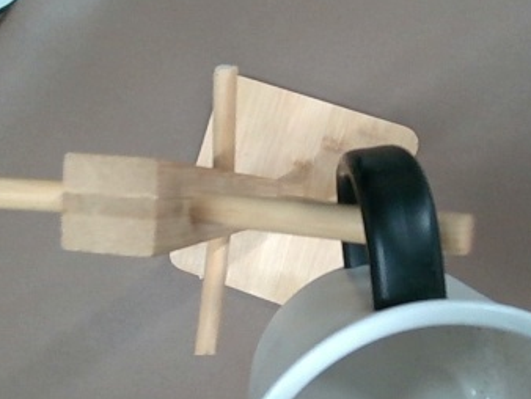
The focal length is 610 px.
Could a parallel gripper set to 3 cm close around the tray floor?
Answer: tray floor not found
